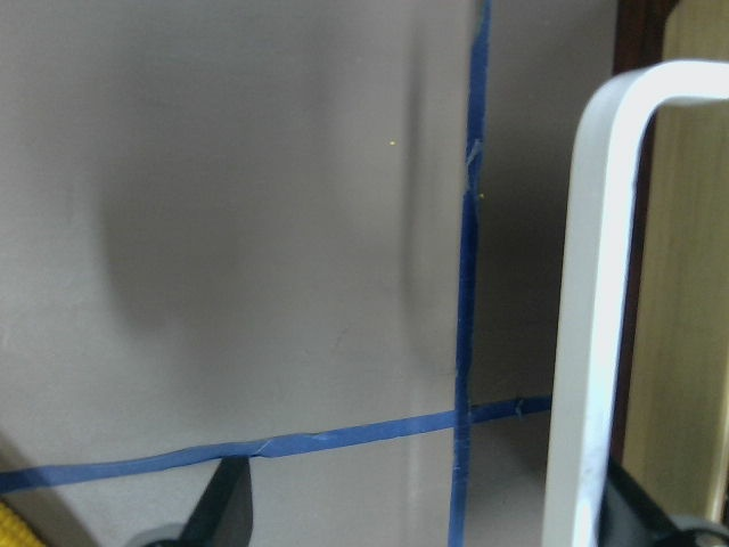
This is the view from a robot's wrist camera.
Input: From this vantage point, how far off is the spot at pixel (663,528)?
a) 4.4 inches b) 7.0 inches
Output: a) 4.4 inches
Input: What is the distance between the camera and the spot at pixel (588,347)?
a) 5.5 inches b) 8.2 inches c) 2.5 inches d) 3.7 inches
Output: a) 5.5 inches
Input: How far is the spot at pixel (3,80) from me, looking through this camera?
a) 2.1 inches b) 7.8 inches c) 4.0 inches
Output: b) 7.8 inches
Input: Looking at this photo, what's the depth of the spot at pixel (580,227)?
a) 39.5 inches b) 5.8 inches c) 20.8 inches d) 10.9 inches
Output: b) 5.8 inches
Input: Quick one: depth of the spot at pixel (481,109)?
a) 10.5 inches b) 19.8 inches
Output: a) 10.5 inches
Input: How far into the scene is the spot at pixel (555,182), counting from the camera?
a) 1.6 inches b) 5.9 inches c) 3.0 inches d) 11.4 inches
Output: d) 11.4 inches
Input: How far apart, point to point, are the spot at pixel (3,80) and the spot at pixel (481,109)?
a) 8.1 inches b) 4.0 inches c) 16.4 inches
Output: a) 8.1 inches
Input: how far away is the spot at pixel (555,182) from the spot at pixel (710,303)
a) 11.8 inches b) 8.0 inches c) 5.4 inches
Output: c) 5.4 inches
